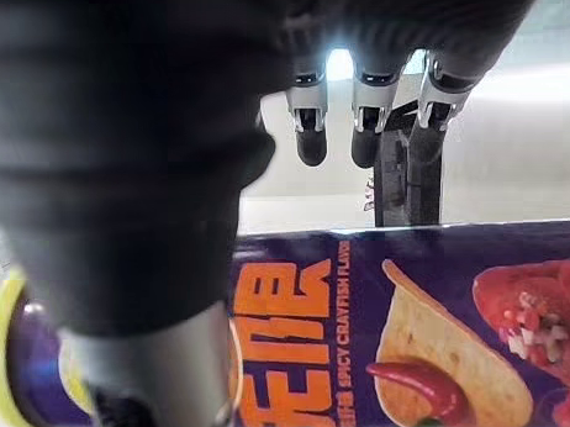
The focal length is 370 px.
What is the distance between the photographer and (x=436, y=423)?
0.290 ft

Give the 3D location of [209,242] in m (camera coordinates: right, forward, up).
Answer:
(-0.012, 0.063, -0.005)

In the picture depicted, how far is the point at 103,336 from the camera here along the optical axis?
0.063 meters

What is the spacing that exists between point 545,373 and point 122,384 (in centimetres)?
9.1

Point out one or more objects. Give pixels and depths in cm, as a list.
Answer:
- dark ribbed cover (117,61): 4.6 cm

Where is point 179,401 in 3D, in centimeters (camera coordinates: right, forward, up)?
(-1.9, 6.8, -3.5)

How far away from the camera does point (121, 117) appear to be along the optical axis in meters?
0.048

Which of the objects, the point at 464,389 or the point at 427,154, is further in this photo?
the point at 427,154

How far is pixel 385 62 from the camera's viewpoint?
0.328 ft

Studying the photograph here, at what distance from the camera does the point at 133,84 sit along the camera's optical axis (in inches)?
1.89

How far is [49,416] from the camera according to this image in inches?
4.30

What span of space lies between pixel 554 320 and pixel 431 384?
3.3 centimetres

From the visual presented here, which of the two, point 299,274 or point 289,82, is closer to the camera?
point 289,82

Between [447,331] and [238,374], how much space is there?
0.177 ft

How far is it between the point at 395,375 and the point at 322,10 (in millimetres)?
81

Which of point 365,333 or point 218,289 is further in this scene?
point 365,333

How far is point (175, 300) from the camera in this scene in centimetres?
6.3

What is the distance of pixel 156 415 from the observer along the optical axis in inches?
2.67
